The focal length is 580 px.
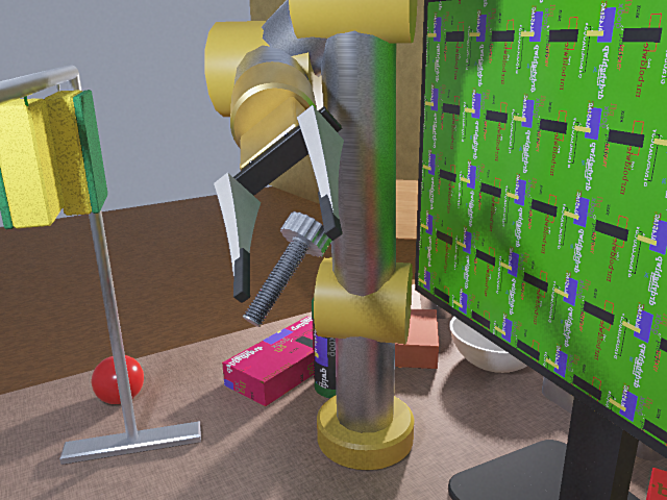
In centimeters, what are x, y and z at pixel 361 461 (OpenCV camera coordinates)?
(3.1, 23.8, 65.6)

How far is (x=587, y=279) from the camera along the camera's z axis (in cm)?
50.6

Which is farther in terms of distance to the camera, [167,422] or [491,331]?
[167,422]

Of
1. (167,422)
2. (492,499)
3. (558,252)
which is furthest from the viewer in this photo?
(167,422)

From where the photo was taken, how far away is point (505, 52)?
54.9cm

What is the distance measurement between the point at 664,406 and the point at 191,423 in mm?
525

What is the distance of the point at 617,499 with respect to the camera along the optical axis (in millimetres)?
543

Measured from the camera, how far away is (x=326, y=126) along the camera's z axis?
402mm

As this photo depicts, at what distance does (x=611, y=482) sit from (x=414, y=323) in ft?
1.36

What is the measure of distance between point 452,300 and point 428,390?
176 millimetres

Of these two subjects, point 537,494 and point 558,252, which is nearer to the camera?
point 558,252

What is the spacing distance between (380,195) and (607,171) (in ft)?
0.64

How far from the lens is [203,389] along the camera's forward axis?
823mm

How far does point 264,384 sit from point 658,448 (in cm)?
46.2

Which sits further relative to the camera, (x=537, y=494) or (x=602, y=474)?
(x=537, y=494)

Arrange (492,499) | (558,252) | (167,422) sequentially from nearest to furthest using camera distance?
(558,252)
(492,499)
(167,422)

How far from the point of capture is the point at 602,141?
46.8 cm

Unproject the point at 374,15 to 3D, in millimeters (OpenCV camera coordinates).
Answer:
(33, -187, 464)

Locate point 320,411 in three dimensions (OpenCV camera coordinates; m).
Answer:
(-0.016, 0.197, 0.710)

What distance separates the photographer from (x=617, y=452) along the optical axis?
0.52 meters

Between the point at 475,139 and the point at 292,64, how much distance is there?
0.722ft

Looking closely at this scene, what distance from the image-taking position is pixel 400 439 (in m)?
0.66

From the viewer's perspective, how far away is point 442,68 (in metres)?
0.64
